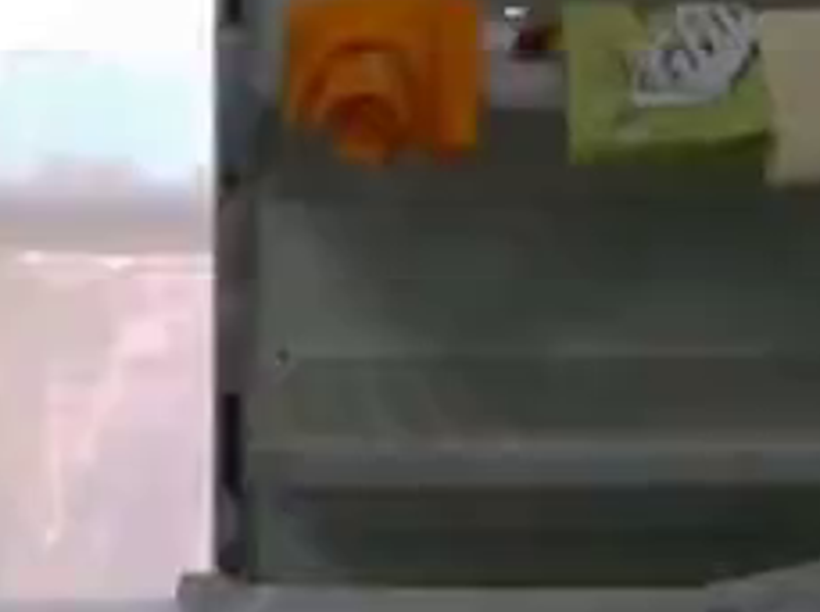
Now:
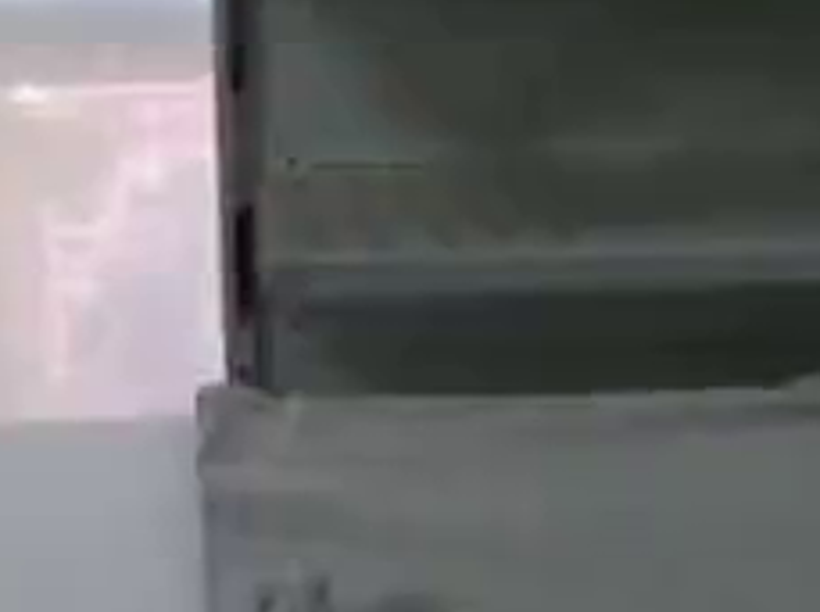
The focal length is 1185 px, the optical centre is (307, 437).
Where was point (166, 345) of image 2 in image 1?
[156, 511]
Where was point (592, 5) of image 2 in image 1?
[561, 219]
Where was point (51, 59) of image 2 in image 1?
[63, 247]
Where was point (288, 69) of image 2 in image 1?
[281, 267]
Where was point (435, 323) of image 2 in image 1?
[412, 504]
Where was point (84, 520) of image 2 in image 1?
out of view
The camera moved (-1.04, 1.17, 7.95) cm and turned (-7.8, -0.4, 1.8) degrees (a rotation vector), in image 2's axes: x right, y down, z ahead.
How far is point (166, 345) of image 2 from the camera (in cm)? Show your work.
Match in image 1: (156, 511)
Lens distortion: small
Without the rotation = (156, 511) rotated by (7.8, 0.4, -1.8) degrees = (164, 354)
Shift in y = 354 - 345 = 9 px, too small to triangulate
Estimated depth ≈ 169.7 cm
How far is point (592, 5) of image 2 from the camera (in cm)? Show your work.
Match in image 1: (561, 219)
Lens distortion: small
Without the rotation = (561, 219) rotated by (7.8, 0.4, -1.8) degrees = (569, 38)
Shift in y = 38 - 5 = 33 px
Pixels from centre = 38 - 437 = -399 px
Depth = (focal length × move down - pixels from centre × move ahead) / shift = (1185 × 1.17 - (-399) × 7.95) / 33 = (1386.45 - (-3172.05)) / 33 = 4558.5 / 33 = 138.1 cm
